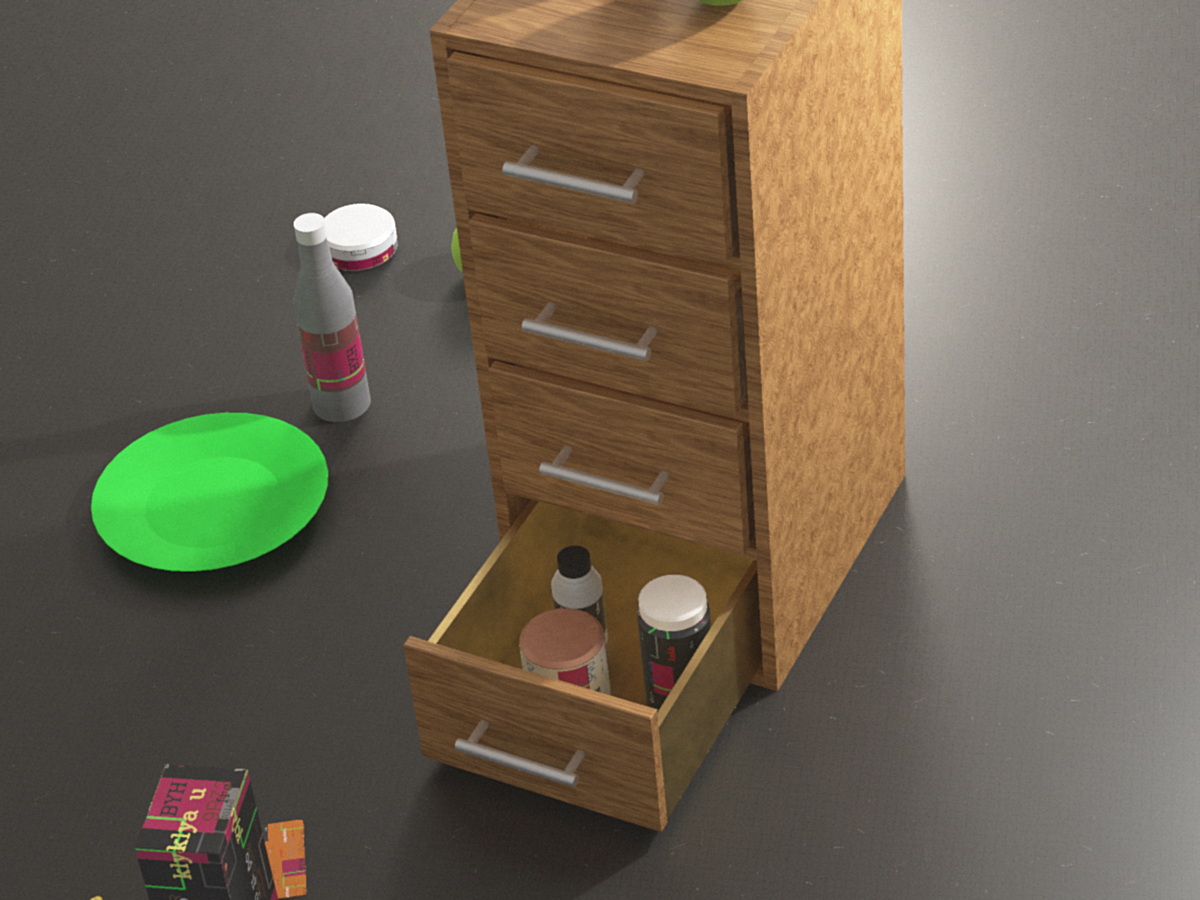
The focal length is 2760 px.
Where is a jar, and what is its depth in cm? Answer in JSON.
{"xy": [669, 632], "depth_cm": 236.5}
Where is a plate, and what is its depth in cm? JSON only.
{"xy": [209, 491], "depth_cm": 275.3}
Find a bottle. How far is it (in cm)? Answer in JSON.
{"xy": [328, 328], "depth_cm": 274.7}
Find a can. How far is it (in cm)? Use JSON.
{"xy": [360, 237], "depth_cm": 300.7}
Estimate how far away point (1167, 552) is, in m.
2.58
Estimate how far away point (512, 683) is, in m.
2.31
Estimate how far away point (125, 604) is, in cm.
264.3
